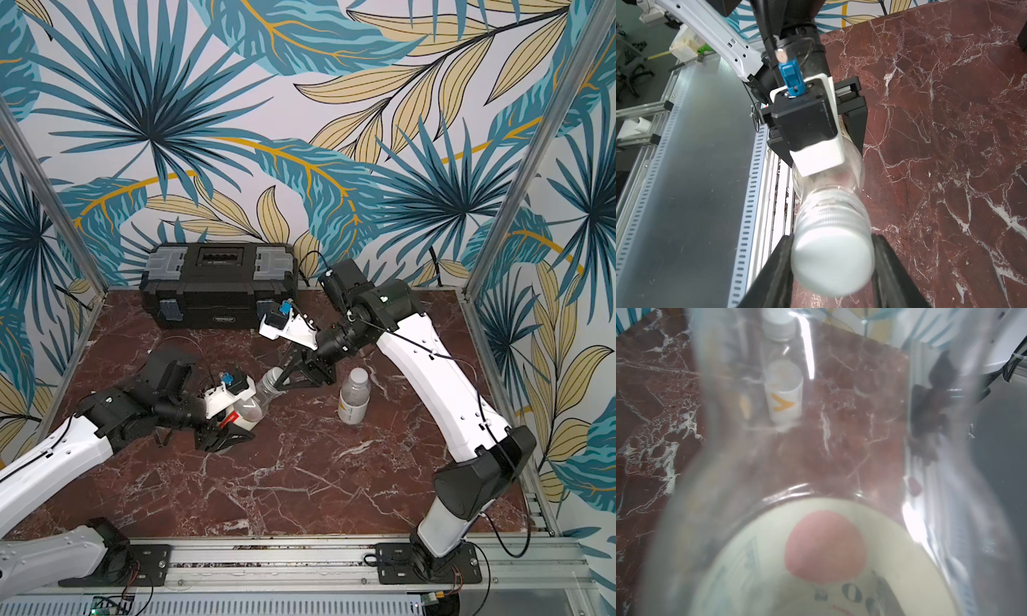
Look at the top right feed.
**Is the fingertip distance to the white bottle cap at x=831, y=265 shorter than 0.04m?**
yes

